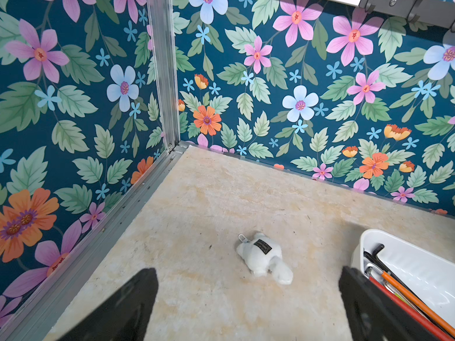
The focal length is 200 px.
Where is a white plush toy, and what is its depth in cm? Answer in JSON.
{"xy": [260, 251], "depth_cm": 34.1}
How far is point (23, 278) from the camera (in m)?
0.30
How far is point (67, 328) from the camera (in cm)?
26.3
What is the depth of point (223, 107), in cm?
54.4
